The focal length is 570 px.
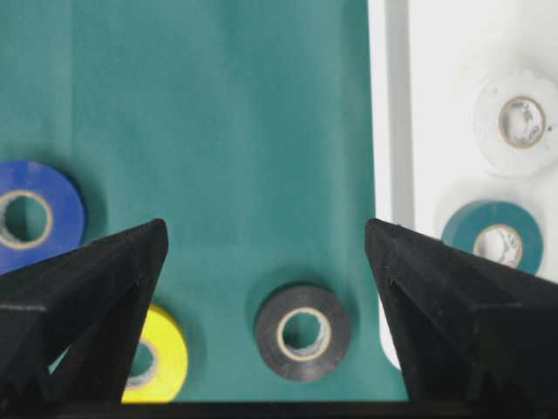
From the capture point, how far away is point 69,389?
0.379 ft

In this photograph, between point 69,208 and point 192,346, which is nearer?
point 69,208

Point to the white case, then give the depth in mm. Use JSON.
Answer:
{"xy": [392, 131], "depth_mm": 379}

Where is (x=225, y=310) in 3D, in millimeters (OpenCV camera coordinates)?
(-35, 64, 392)

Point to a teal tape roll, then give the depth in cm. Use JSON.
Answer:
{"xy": [497, 238], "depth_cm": 41.5}

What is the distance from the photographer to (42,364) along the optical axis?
3.37 inches

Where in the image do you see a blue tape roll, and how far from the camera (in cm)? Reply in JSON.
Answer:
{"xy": [39, 217], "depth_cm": 36.8}

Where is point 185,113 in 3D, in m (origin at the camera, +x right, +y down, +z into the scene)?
(-0.061, -0.070, 0.380)

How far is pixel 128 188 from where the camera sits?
0.378 metres

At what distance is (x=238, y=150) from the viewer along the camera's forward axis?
15.24 inches

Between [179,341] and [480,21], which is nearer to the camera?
[179,341]

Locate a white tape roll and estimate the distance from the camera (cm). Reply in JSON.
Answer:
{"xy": [519, 122], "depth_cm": 41.4}

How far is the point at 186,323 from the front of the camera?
389mm

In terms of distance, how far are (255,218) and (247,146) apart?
0.050 meters

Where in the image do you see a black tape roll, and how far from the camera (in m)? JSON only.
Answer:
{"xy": [304, 332], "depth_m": 0.402}

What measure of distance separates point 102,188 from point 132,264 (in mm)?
265

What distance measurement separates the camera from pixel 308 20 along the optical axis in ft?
1.274

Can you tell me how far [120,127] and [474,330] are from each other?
1.065 ft

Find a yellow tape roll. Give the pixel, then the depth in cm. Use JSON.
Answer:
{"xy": [158, 367], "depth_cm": 37.1}

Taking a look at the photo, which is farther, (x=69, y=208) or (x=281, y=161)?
(x=281, y=161)

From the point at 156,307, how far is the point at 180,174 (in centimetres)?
9.1

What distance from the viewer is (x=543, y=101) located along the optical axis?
398 millimetres

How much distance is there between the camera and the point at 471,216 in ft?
1.297
